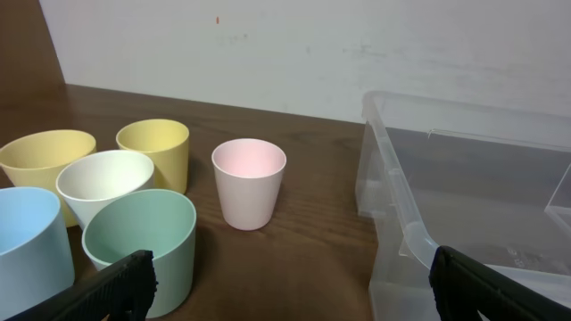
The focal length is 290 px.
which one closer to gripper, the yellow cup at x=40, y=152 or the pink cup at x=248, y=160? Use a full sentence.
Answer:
For the yellow cup at x=40, y=152 versus the pink cup at x=248, y=160, the item nearer the tool tip is the pink cup.
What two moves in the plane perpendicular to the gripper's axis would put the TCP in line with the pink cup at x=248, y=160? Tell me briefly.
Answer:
You'd move 0.046 m to the left and 0.077 m down.
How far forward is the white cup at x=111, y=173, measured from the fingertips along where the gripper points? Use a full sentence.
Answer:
Along the tool axis, the white cup at x=111, y=173 sits beyond the tool tip by 0.185 m.
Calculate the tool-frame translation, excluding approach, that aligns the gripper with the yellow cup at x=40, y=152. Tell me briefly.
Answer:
Go 0.263 m to the left and 0.054 m down.
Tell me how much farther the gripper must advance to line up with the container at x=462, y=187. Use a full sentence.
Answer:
The along-axis distance from the fingertips to the container at x=462, y=187 works out to 0.290 m.
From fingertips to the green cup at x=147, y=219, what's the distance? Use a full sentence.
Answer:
The Euclidean distance from the gripper fingertips to the green cup at x=147, y=219 is 0.201 m.
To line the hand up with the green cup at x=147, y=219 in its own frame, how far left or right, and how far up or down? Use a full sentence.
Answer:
Move the gripper 0.123 m to the left and 0.086 m down.
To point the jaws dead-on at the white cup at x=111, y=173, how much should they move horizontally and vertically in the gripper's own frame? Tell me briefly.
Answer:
It's 0.178 m to the left and 0.067 m down.
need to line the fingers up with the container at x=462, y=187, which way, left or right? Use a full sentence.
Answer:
In this image, the container at x=462, y=187 sits on the gripper's right.
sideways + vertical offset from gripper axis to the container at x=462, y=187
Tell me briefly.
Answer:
Move 0.255 m to the right and 0.147 m down.
